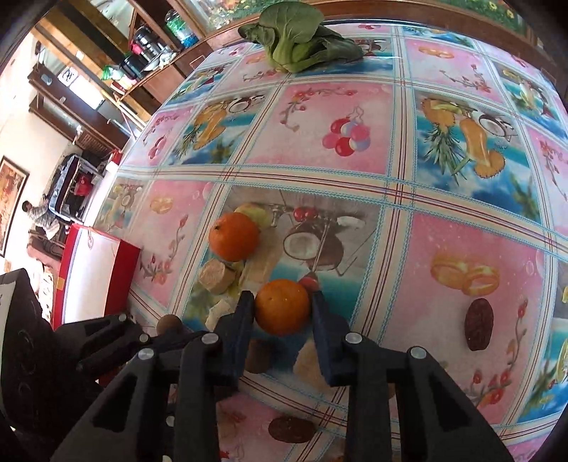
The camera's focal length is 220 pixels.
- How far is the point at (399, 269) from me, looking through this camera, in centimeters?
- 11.4 cm, roughly.
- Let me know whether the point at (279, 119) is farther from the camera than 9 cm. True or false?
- True
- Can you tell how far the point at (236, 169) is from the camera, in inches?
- About 7.5 in from the camera.
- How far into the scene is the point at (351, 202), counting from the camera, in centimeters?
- The point at (351, 202) sits about 13.9 cm away.
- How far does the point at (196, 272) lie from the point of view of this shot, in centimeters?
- 16.9 cm.
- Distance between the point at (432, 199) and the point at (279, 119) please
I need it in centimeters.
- Close to 15.8 cm.
